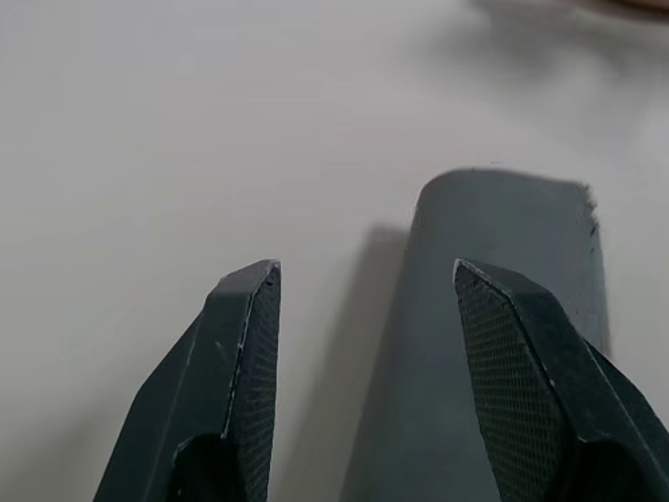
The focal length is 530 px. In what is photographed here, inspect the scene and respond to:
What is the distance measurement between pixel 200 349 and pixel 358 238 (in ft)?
0.450

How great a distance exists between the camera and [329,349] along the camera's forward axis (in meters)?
0.169

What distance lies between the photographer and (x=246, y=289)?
0.270 ft

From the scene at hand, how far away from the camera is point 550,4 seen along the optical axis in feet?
1.151

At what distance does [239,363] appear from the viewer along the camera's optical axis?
6.8 centimetres

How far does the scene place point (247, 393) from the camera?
7.0 centimetres

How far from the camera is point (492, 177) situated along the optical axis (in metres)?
0.173

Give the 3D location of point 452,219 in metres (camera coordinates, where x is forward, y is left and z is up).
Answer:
(0.168, -0.037, 0.010)

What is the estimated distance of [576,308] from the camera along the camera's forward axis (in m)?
0.161

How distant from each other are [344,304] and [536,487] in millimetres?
116

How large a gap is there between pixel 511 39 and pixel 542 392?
11.75 inches

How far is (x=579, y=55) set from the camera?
30.7 cm

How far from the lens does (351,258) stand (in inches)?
7.72

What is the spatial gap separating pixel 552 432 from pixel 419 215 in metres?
0.110

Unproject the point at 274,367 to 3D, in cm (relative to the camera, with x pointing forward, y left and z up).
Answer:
(9.5, 1.1, -2.1)

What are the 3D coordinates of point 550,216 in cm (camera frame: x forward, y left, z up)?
(16.8, -6.8, 1.1)
